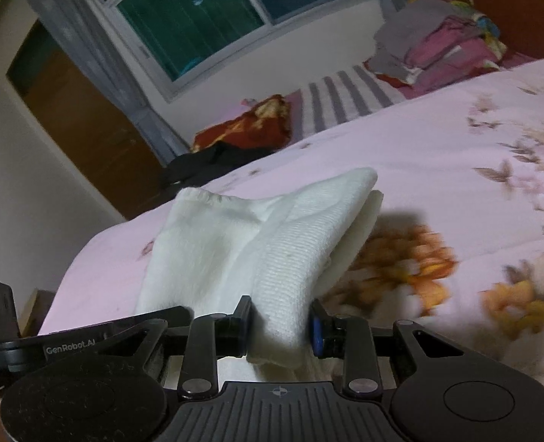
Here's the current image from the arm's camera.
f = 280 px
[request] Does the surface at [374, 252] appear closer to the camera than the surface at [399, 68] in this picture?
[reply] yes
[request] Tell me the distance between the camera and the surface at [115, 240]. Roughly is fine.
[reply] 0.68 meters
[request] Find the depth of the surface at [359, 159]. Roughly is fine.
[reply] 0.39 meters
[request] What is the depth value of the surface at [117, 228]? Roughly is fine.
[reply] 0.74 meters
[request] Find the depth of the surface at [473, 316]. Roughly is fine.
[reply] 0.18 meters
[request] Along the viewing direction, how far away is the surface at [42, 229]? Roughly is fine.
[reply] 1.81 meters
